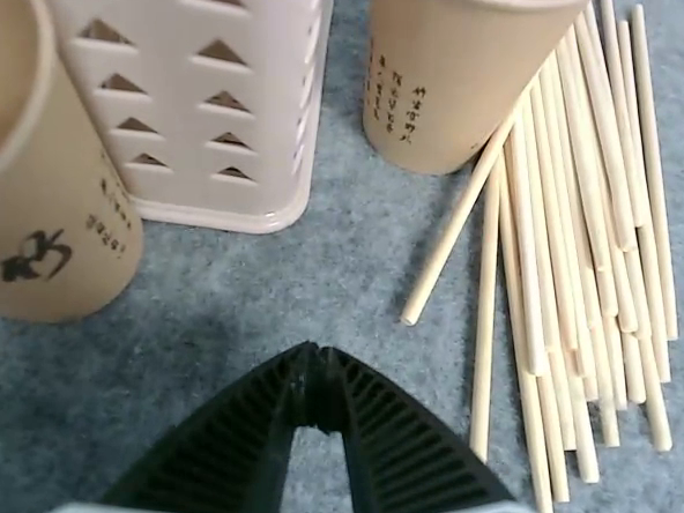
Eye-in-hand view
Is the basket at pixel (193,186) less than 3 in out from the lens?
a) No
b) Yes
a)

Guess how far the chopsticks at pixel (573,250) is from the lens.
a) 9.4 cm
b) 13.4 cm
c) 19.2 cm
c)

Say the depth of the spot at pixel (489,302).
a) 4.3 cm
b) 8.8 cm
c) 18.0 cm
c)

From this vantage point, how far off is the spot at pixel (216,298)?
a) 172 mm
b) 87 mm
a)

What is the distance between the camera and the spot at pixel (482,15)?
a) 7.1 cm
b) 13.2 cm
b)

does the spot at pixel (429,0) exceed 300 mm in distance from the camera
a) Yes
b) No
b)

